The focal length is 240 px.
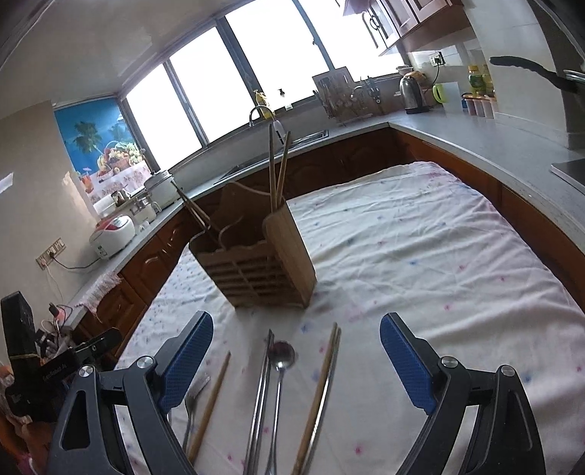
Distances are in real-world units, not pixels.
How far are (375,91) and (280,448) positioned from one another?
1.74 metres

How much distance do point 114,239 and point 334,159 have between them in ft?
4.56

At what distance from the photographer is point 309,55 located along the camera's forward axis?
148.2 cm

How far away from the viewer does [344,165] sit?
1.26 metres

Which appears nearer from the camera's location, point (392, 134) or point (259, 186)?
point (392, 134)

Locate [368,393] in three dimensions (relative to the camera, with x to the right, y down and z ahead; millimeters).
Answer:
(72, 148, 179)

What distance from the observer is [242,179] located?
1369mm

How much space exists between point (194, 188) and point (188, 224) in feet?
1.90

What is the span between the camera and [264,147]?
5.909ft

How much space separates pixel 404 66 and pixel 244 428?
215.0cm

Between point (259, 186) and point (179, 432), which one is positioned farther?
point (259, 186)

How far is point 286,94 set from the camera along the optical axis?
165.5 centimetres

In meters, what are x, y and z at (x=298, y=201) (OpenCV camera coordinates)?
(0.017, -0.097, 0.624)

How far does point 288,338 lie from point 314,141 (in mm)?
1210

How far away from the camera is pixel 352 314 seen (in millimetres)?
273

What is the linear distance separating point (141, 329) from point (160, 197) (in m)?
1.51

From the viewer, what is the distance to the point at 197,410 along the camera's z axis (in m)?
0.22

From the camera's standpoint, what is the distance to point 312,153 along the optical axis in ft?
4.10

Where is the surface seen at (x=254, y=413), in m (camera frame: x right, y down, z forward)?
(-0.042, 0.191, 0.200)

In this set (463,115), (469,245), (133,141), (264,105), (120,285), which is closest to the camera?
(469,245)

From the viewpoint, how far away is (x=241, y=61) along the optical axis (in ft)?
5.05

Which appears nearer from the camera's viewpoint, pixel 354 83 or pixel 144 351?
pixel 144 351

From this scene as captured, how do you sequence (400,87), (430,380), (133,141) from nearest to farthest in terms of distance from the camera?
(430,380)
(400,87)
(133,141)
